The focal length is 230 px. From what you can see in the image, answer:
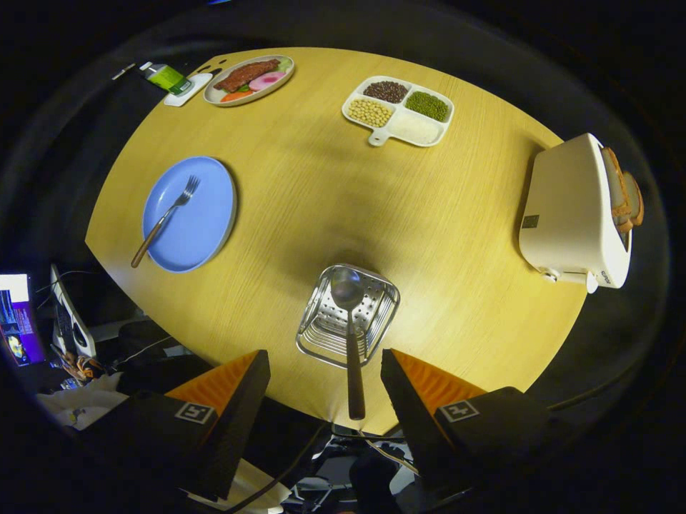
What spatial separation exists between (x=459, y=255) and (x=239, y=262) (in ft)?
0.983

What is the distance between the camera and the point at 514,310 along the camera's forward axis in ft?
0.881

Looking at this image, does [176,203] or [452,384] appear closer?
[452,384]

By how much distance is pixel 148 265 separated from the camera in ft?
1.075

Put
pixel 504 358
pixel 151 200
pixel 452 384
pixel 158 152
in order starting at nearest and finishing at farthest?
pixel 452 384 → pixel 504 358 → pixel 151 200 → pixel 158 152

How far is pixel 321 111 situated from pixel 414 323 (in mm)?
392

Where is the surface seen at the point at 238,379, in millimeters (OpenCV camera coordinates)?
(-53, 72, 96)

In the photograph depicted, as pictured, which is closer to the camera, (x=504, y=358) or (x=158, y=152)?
(x=504, y=358)

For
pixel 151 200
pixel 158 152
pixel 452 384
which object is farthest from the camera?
pixel 158 152

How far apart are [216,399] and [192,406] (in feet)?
0.056

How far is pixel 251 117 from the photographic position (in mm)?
320

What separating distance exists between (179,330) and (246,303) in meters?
0.168

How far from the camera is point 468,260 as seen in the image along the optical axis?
0.280 m

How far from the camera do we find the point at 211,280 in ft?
1.022

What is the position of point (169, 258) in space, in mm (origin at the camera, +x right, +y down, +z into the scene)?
(-284, -1, 310)

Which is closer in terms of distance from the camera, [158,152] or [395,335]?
[395,335]

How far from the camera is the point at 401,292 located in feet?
0.939

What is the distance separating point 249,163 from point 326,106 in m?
0.168

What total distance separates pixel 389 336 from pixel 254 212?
0.268m

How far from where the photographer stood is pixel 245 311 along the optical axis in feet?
1.001

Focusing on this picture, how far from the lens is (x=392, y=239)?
0.292 m

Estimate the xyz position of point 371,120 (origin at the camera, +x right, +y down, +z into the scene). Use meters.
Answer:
(0.045, -0.234, 0.292)

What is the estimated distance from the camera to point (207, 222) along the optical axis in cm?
30.9
